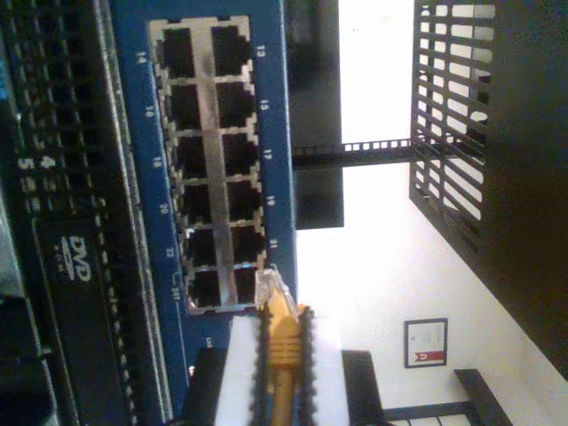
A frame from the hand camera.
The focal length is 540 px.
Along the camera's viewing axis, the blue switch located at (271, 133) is sixteen centimetres out.
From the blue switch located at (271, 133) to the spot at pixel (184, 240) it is four centimetres.
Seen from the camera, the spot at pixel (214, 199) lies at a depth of sixteen centimetres.
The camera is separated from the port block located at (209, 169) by sixteen centimetres.
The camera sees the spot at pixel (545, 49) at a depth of thirty-one centimetres.
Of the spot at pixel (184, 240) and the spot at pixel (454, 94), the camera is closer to the spot at pixel (184, 240).
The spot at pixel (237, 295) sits seventeen centimetres from the camera.
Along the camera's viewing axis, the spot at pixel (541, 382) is three hundred ninety-nine centimetres out.
